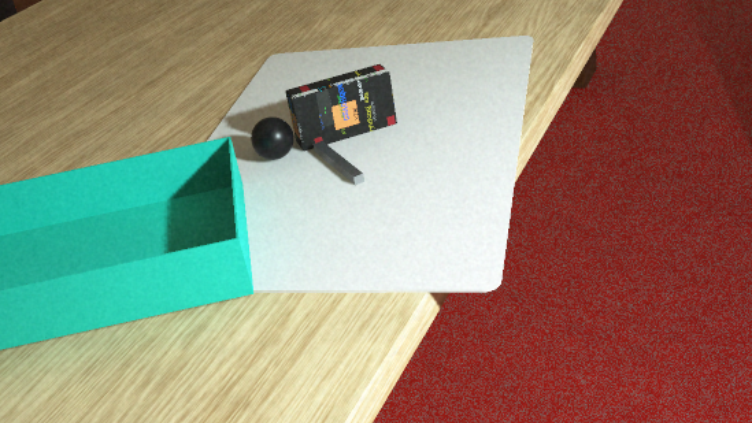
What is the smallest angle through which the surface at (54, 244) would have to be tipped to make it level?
0 degrees.
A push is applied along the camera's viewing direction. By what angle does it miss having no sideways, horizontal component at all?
60 degrees.
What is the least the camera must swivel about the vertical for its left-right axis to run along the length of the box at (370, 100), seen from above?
20 degrees.
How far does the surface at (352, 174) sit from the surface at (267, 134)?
3.8 inches.
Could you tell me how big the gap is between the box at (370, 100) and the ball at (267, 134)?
0.2 inches.
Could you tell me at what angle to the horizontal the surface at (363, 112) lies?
90 degrees.
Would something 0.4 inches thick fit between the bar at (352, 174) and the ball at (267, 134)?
Yes.
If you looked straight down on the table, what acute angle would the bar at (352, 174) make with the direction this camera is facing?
23 degrees.
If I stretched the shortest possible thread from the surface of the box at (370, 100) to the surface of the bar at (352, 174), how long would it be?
0.2 inches.
